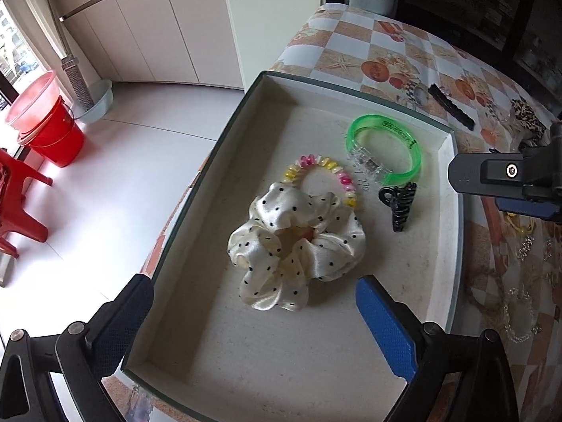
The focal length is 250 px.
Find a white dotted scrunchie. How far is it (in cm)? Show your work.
Location: (296, 238)
Edges: (253, 200), (316, 278)
Size in pixels = √((316 - 253)² + (278 - 200)²) = 100 px
Real size ≈ 6.5 cm
Distance = focal length × real size / size in pixels = 250 × 6.5 / 100 = 16.2 cm
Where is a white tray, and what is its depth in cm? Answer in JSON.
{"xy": [307, 378], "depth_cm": 14.1}
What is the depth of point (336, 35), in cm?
30.8
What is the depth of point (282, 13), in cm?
47.7
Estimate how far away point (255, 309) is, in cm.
16.5
